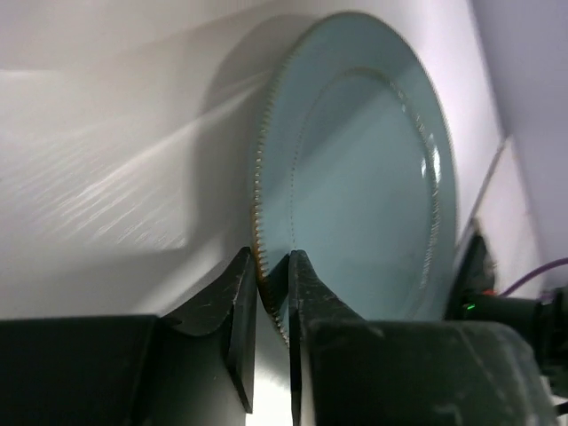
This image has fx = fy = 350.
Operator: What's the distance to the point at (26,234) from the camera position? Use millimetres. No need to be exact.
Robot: The point at (26,234) lies at roughly 102 millimetres from the camera.
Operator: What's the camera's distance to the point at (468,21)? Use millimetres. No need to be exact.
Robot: The point at (468,21) appears at a camera distance of 383 millimetres.
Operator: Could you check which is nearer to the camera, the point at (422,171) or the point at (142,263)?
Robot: From the camera's viewpoint, the closer of the point at (422,171) and the point at (142,263) is the point at (142,263).
